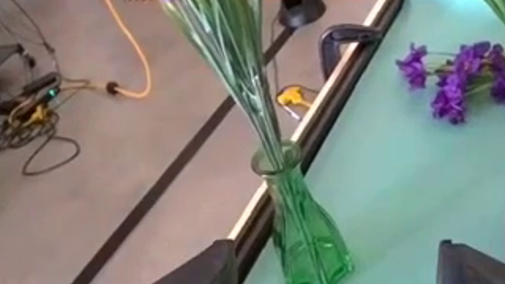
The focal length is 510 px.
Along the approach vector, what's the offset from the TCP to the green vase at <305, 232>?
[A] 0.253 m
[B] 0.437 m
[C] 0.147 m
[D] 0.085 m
[A] 0.253 m
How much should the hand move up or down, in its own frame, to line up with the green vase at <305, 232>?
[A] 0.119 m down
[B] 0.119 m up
[A] 0.119 m down
